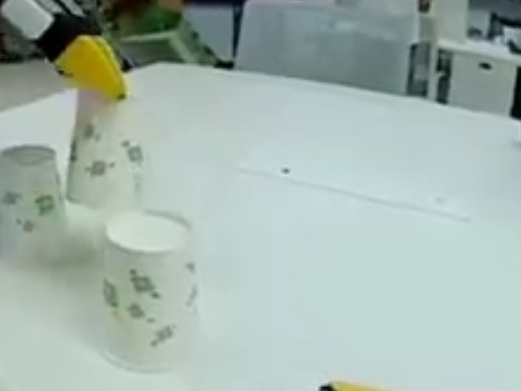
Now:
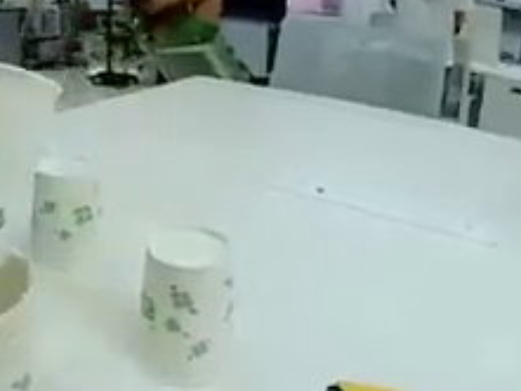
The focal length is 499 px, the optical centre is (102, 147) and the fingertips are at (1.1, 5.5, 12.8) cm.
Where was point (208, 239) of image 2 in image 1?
[171, 223]
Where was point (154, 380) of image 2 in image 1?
[119, 366]
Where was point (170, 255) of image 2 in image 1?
[132, 241]
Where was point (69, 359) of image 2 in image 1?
[33, 348]
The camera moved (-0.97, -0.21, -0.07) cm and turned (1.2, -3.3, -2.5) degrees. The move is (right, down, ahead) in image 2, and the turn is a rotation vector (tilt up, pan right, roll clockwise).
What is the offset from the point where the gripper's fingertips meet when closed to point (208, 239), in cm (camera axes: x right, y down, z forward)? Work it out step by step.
In image 1: (171, 223)
Lens distortion: too large to triangulate
Depth ≈ 30.4 cm
Right of the camera ≈ 6.6 cm
Down from the camera ≈ 5.7 cm
Offset = (right, down, depth) - fingertips = (6.6, 5.7, 30.4) - (1.1, 5.5, 12.8) = (5.5, 0.2, 17.6) cm
Would closing now pinch that exact spot? no
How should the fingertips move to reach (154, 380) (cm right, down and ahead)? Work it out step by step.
In image 1: (119, 366)
Lens distortion: too large to triangulate
Depth ≈ 29.0 cm
Right of the camera ≈ 3.3 cm
Down from the camera ≈ 14.7 cm
Offset = (right, down, depth) - fingertips = (3.3, 14.7, 29.0) - (1.1, 5.5, 12.8) = (2.2, 9.2, 16.2) cm
Would closing now pinch that exact spot? no
